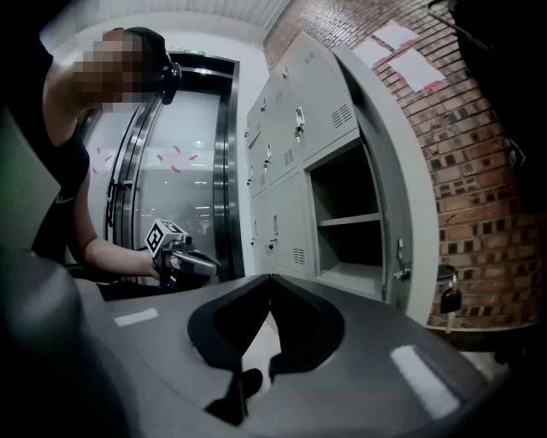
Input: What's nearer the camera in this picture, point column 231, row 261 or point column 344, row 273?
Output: point column 344, row 273
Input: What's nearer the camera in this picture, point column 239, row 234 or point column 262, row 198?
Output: point column 262, row 198
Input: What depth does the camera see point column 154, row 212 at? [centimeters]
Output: 83.9 cm
